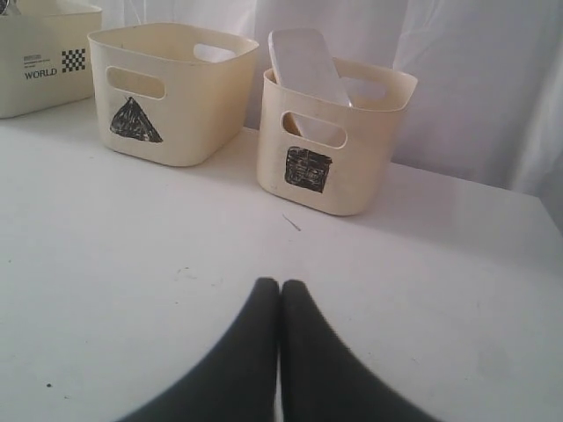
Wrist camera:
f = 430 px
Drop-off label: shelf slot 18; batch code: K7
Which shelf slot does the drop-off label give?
Shelf slot 18
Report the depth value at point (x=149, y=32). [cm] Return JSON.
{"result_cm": 69.2}
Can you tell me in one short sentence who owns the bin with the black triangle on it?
The photo doesn't show who owns that bin.
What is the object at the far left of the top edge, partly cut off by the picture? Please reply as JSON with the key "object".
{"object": "cream-colored bin"}
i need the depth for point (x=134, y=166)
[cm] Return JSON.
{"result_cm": 60.2}
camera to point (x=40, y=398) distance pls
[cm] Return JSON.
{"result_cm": 29.3}
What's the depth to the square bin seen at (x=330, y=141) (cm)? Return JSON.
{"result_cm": 51.5}
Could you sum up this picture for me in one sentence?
Three cream-colored bins with black markings stand along the back of a white surface, with a pale sheet-like backdrop behind them and dark gripper tips in the foreground.
